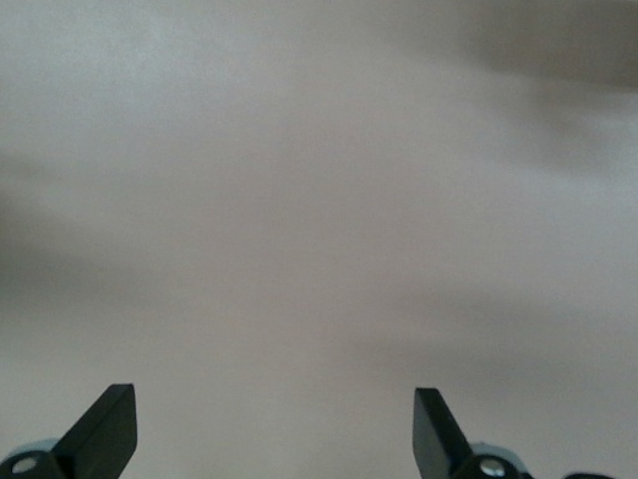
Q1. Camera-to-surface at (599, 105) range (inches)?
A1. 21.7 inches from the camera.

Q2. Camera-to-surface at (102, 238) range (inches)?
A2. 23.1 inches from the camera.

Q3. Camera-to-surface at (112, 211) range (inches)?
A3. 22.9 inches from the camera.

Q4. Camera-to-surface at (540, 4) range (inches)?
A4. 20.8 inches from the camera.

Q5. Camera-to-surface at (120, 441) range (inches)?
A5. 5.5 inches from the camera.

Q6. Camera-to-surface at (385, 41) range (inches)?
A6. 21.2 inches from the camera.

